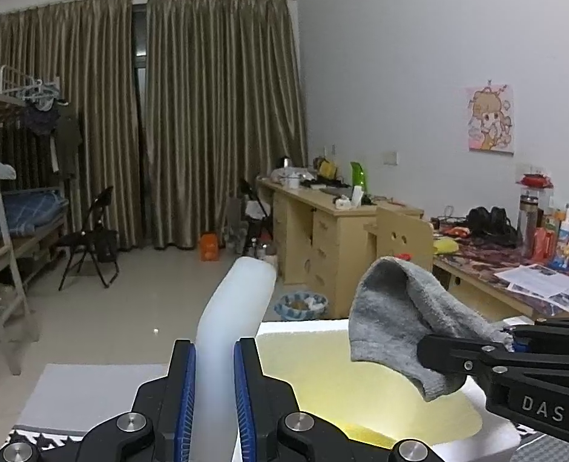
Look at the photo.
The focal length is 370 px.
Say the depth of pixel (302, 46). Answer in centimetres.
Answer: 371.7 centimetres
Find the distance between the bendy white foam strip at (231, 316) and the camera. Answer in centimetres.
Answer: 12.9 centimetres
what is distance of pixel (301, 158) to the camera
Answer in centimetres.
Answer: 394.8 centimetres
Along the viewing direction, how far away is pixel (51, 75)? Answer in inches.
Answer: 119.8 inches
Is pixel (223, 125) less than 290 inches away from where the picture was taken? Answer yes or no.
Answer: yes
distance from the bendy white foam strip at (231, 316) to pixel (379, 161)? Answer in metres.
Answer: 2.564 metres
